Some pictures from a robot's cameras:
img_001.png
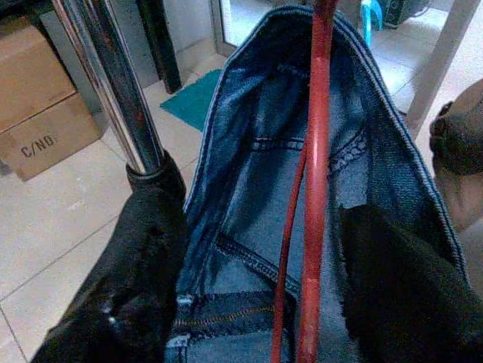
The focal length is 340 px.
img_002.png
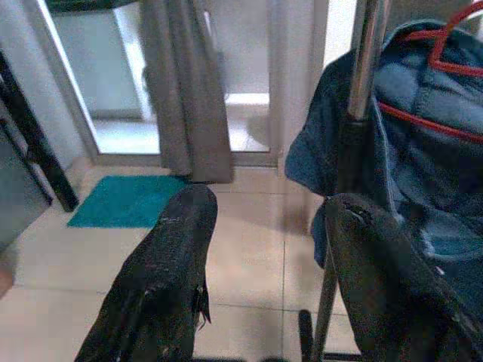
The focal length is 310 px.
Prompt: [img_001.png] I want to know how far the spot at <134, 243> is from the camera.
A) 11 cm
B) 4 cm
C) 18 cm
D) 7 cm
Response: D

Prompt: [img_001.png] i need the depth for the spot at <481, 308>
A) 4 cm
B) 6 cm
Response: B

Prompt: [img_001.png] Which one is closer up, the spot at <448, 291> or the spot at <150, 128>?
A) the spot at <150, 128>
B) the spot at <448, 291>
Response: B

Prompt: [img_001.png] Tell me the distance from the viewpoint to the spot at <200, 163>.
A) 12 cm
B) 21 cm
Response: B

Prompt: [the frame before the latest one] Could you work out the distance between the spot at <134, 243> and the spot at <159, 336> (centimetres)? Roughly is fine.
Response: 2 cm

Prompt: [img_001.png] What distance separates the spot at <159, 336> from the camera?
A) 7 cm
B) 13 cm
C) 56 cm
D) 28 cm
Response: A

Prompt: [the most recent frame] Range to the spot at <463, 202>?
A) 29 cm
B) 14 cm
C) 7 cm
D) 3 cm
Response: A

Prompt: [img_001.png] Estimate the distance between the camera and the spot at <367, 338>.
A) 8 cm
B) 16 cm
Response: A

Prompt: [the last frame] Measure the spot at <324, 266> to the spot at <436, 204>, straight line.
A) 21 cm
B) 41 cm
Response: A

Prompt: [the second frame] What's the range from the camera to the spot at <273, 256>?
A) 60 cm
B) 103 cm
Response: B

